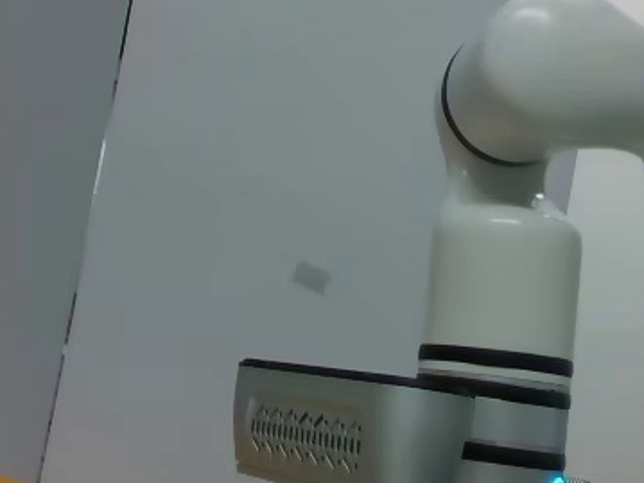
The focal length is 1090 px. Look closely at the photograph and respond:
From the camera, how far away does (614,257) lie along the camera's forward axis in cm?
257.2

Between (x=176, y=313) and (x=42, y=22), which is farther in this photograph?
(x=176, y=313)

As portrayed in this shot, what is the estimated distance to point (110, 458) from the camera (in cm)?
93.5

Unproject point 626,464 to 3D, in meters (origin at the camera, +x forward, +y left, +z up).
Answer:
(2.565, -0.688, -0.507)

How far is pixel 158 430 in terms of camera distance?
0.934 m

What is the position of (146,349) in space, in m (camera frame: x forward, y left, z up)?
(0.938, 0.152, -0.094)

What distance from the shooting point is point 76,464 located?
3.072 ft

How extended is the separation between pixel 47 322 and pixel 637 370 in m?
1.925

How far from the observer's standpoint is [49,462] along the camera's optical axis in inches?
36.91

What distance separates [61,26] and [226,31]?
160mm

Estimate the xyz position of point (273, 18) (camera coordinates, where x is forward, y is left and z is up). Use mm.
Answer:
(945, 42, 192)

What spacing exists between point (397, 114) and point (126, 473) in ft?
1.265

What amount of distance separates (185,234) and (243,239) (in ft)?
0.166

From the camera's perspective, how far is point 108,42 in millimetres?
921

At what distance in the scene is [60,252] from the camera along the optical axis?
901 millimetres

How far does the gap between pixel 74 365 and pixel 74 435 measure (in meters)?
0.061

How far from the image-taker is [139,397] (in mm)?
936

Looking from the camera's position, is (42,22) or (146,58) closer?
(42,22)

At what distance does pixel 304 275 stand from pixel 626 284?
1781mm

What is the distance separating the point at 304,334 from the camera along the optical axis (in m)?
0.929
